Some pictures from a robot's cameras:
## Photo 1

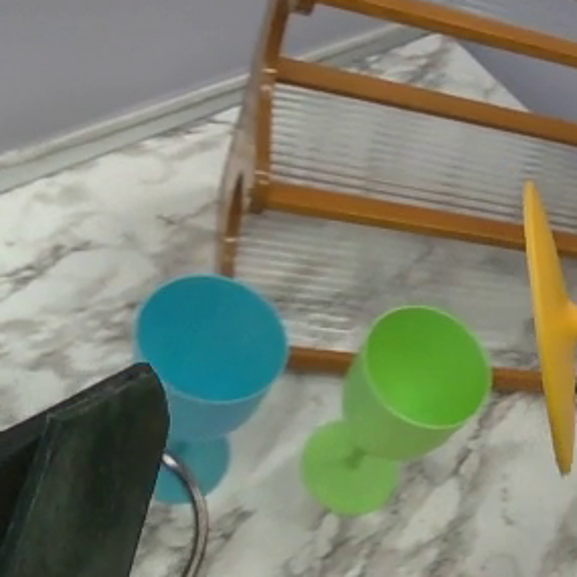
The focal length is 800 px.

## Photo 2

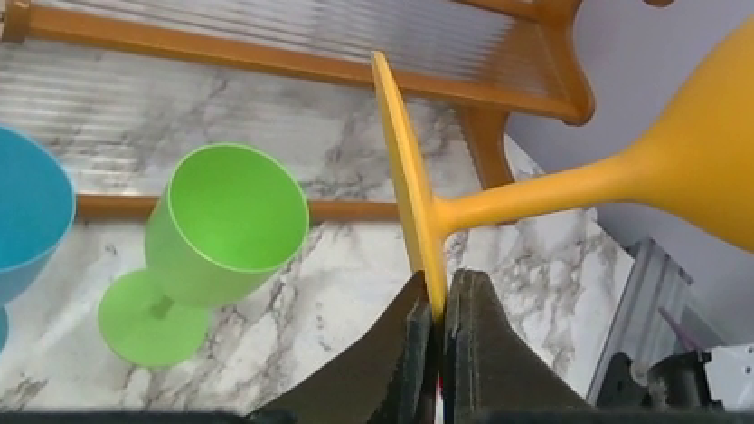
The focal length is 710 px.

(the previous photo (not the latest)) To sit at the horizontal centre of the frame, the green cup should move left.
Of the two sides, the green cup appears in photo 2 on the left.
